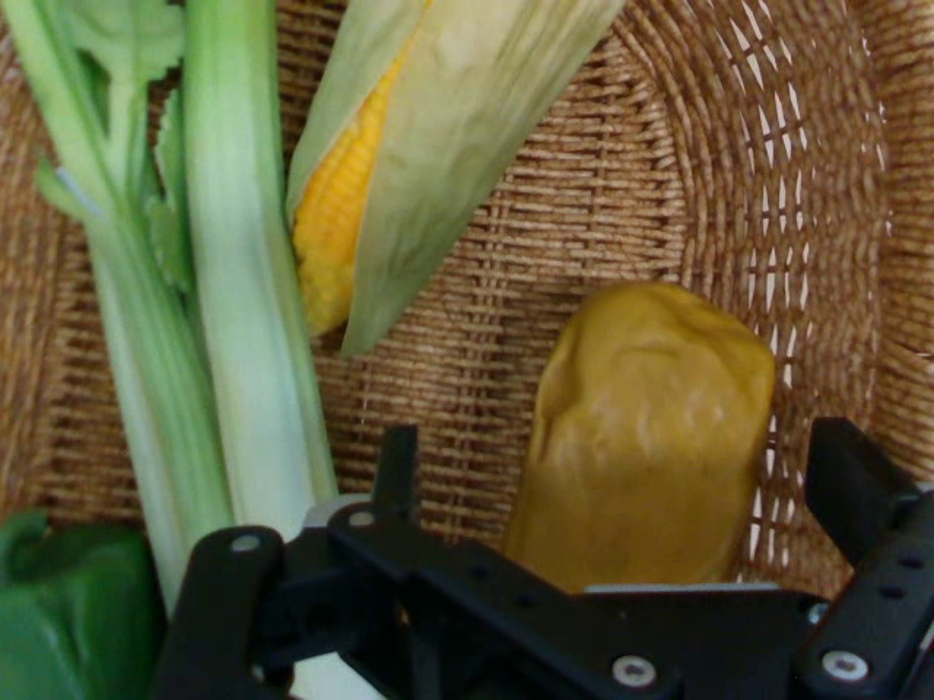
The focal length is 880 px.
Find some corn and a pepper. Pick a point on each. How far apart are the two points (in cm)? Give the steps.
Corn: pixel (435, 88), depth ≈ 18.2 cm
Pepper: pixel (637, 489), depth ≈ 19.3 cm
Difference in the image plane ≈ 9.5 cm
Depth difference = 19.3 - 18.2 = 1.1 cm
Distance = √(difference in the image plane² + depth difference²) = √(9.5² + 1.1²) = 9.6 cm
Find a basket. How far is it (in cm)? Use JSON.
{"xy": [734, 152], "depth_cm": 24.1}
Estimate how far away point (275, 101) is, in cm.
22.0
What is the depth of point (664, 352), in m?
0.195
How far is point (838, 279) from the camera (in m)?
0.208
